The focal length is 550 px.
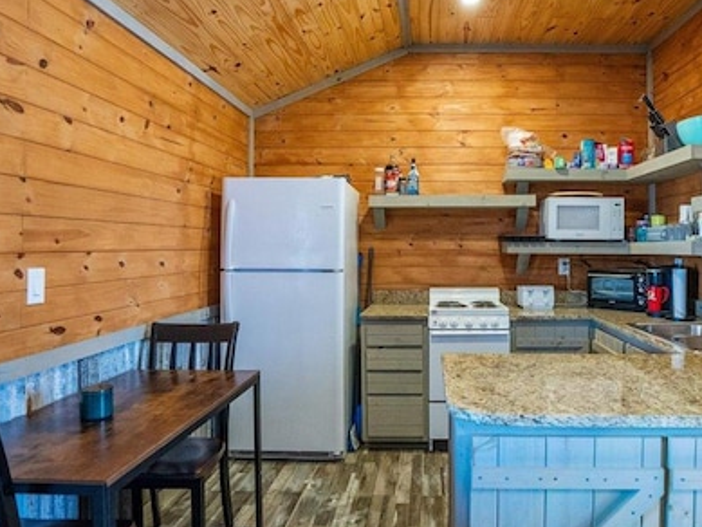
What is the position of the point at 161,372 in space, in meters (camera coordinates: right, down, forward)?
(-0.82, 0.48, 2.56)

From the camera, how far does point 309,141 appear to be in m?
4.05

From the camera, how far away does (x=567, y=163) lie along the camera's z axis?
3732 mm

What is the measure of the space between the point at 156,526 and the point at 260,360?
3.15ft

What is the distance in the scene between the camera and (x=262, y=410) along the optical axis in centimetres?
335

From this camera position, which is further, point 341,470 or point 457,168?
point 457,168

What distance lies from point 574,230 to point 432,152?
3.81ft

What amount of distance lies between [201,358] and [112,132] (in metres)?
1.18

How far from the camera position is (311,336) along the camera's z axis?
3.27 metres

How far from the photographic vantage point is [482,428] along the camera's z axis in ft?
4.51

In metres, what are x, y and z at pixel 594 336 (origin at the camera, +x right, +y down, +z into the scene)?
(1.50, 0.45, 3.23)

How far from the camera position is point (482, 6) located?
314cm

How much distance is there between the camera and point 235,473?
327 centimetres

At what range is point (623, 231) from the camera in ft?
11.3

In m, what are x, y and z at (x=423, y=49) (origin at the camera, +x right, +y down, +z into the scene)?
(0.54, -1.56, 3.90)

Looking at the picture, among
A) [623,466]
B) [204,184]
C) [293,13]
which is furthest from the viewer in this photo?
[204,184]

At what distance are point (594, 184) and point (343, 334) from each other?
2087 millimetres

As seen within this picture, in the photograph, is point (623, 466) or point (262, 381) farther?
point (262, 381)

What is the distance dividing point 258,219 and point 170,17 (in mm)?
1153

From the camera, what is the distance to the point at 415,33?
144 inches

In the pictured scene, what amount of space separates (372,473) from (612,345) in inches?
60.3

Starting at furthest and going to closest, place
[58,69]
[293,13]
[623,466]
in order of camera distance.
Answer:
1. [293,13]
2. [58,69]
3. [623,466]

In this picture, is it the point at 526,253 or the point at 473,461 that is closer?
the point at 473,461
